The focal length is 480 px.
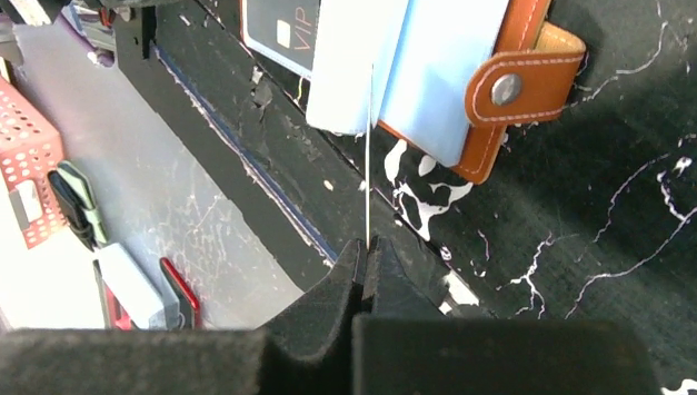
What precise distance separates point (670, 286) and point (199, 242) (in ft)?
1.252

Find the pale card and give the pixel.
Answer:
(368, 186)

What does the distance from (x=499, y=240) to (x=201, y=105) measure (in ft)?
0.762

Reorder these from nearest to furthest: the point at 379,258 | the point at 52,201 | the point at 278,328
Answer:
the point at 278,328, the point at 379,258, the point at 52,201

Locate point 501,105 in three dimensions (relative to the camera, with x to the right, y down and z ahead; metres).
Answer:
(0.042, -0.025, 0.129)

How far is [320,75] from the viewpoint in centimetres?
17.8

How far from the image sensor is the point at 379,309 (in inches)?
3.49

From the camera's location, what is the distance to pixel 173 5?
1.057 ft

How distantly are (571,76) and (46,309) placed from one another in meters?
1.466

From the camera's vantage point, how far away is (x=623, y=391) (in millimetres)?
29

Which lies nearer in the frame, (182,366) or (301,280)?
(182,366)

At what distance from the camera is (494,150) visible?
0.553 ft

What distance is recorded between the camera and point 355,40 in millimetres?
171

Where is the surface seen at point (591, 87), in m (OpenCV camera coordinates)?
(0.075, -0.034, 0.141)

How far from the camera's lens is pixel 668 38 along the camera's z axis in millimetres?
121

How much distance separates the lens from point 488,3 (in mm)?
140

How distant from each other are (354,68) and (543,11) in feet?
0.223

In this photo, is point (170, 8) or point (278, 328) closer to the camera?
point (278, 328)
